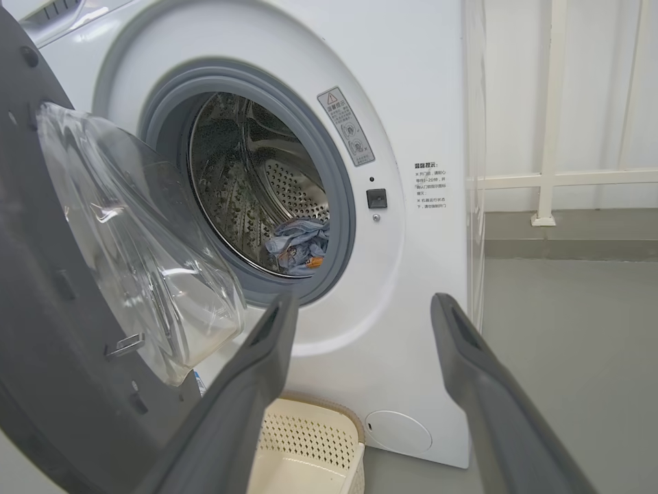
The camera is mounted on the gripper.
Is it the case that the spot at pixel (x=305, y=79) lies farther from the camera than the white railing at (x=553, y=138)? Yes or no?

No

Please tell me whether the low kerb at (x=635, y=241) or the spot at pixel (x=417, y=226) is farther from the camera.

The low kerb at (x=635, y=241)

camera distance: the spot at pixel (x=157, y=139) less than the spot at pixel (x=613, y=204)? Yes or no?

Yes

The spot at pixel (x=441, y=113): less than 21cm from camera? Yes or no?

No

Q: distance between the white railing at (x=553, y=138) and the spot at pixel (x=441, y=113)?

86cm

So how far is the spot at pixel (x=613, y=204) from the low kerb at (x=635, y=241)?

17cm

